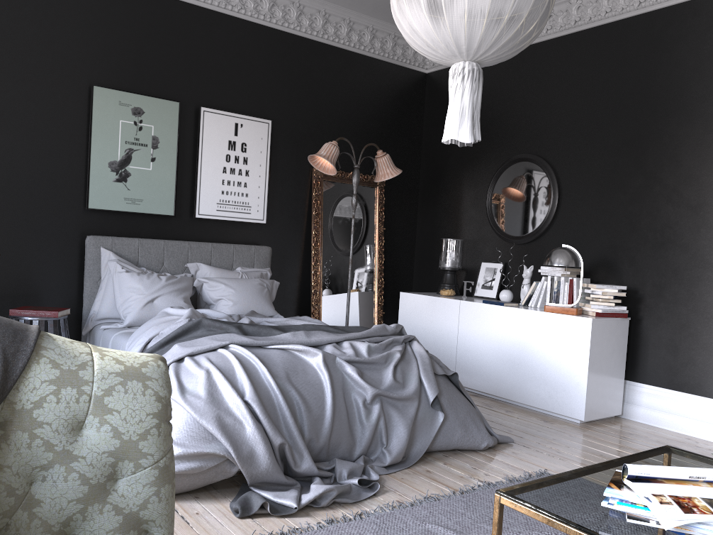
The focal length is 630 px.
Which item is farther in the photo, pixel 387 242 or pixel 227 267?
pixel 387 242

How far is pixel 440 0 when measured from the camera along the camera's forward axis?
2757mm

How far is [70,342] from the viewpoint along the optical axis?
182cm

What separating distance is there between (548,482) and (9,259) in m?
4.72

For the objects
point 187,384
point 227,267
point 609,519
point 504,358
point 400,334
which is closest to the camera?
point 609,519

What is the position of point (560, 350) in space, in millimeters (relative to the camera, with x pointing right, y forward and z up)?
(1719, 5282, -697)

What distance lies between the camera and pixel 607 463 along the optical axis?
2357 mm

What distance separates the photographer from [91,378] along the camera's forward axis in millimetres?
1736

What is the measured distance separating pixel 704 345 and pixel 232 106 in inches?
186

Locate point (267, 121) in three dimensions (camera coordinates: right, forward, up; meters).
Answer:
(-0.91, 6.43, 1.48)

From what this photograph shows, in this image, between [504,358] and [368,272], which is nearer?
[504,358]

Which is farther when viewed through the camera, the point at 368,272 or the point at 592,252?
the point at 368,272

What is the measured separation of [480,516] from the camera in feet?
10.4

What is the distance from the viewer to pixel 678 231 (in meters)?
5.18

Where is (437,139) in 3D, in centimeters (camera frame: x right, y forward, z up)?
(97, 753, 153)

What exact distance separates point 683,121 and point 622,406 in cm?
245

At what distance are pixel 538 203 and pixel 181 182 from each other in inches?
137

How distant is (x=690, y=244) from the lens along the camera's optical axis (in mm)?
5093

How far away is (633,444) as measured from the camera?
465cm

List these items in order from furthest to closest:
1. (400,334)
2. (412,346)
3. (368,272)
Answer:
(368,272) > (400,334) > (412,346)

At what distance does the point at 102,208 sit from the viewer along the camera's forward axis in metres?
5.53

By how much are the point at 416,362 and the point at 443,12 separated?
2.27m

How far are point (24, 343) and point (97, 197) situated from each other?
4.15 m
